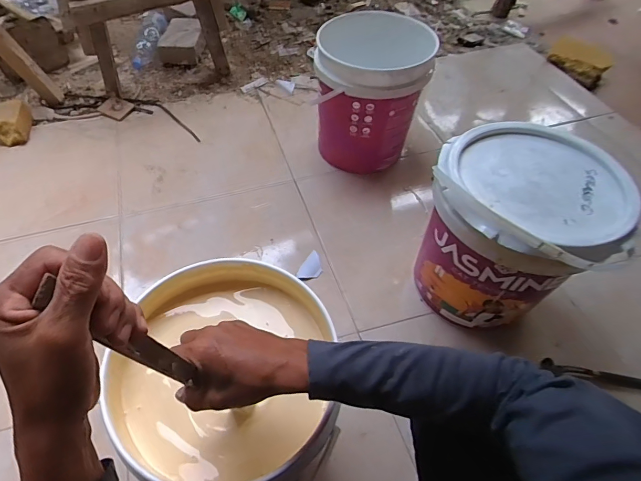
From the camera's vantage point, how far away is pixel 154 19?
59.74 inches

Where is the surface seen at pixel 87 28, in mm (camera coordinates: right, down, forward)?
(-709, -644, 1148)

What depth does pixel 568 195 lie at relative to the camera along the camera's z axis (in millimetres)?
730

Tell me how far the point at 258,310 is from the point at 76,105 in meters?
1.21

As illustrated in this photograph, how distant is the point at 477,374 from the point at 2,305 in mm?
389

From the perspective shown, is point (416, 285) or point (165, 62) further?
point (165, 62)

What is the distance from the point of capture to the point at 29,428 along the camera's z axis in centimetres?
23.3

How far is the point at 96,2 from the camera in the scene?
111.6cm

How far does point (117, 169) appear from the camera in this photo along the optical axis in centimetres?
114.6

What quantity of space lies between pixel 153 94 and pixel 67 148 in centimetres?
36.4

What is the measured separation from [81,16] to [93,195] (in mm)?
542

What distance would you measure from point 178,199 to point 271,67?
0.72 meters

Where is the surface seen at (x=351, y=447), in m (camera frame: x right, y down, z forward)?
(0.055, 0.378, 0.735)

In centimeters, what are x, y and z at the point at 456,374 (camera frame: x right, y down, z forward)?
(12.9, 12.8, 39.3)

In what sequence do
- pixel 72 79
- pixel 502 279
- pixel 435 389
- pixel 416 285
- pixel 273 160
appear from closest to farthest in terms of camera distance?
pixel 435 389, pixel 502 279, pixel 416 285, pixel 273 160, pixel 72 79

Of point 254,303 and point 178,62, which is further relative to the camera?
point 178,62

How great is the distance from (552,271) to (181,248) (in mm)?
800

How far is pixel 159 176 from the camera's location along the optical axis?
45.02 inches

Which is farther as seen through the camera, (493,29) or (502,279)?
(493,29)

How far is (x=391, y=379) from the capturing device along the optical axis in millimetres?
390

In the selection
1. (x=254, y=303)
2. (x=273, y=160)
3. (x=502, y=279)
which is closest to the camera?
(x=254, y=303)

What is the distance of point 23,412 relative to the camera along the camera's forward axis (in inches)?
9.13

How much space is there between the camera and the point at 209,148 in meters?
1.22
